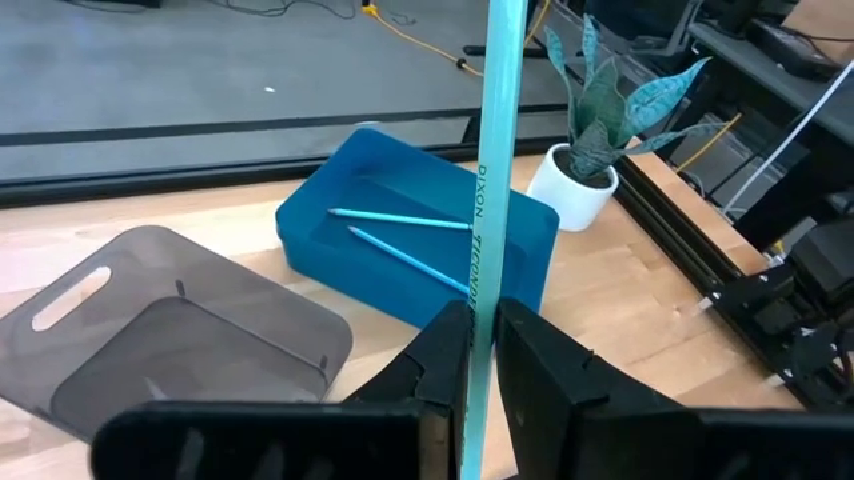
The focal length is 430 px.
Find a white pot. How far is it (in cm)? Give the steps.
Position in the image: (577, 200)
Endpoints: (537, 171), (602, 207)
Size in pixels = √((602 − 537)² + (207 − 171)²) = 74 px
True size ≈ 9.5 cm
Distance from the camera = focal length × true size ÷ size in pixels = 430 × 9.5 ÷ 74 = 55.2 cm
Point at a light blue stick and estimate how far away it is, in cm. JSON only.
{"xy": [505, 28], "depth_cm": 8.4}
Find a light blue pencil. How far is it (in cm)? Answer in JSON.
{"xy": [360, 232], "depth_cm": 47.5}
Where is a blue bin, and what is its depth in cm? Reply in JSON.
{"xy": [380, 175], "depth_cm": 54.1}
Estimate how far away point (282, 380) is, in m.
0.361
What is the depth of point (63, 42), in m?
2.051
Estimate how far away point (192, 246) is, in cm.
33.1
